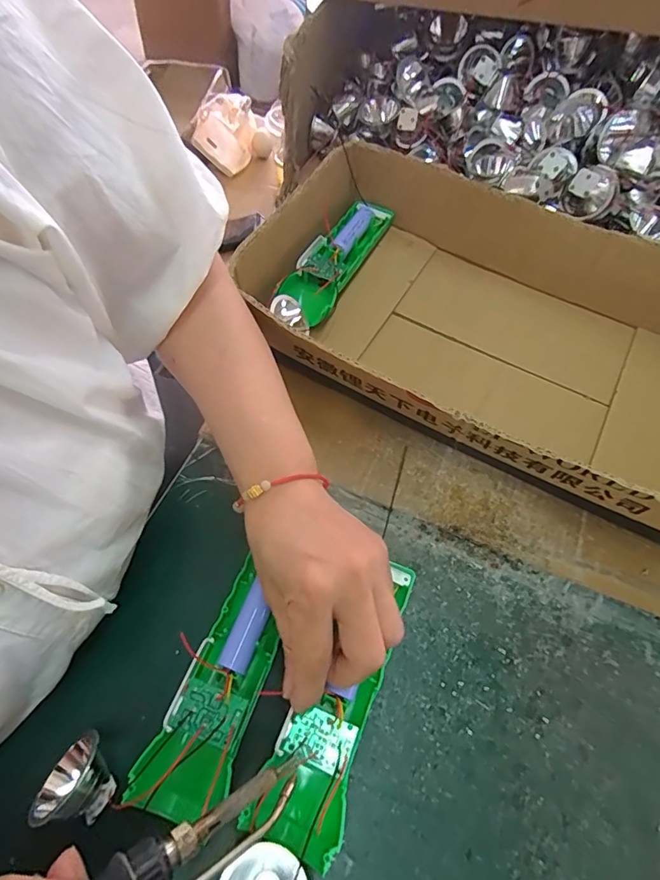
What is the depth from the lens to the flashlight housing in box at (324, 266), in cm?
43.8
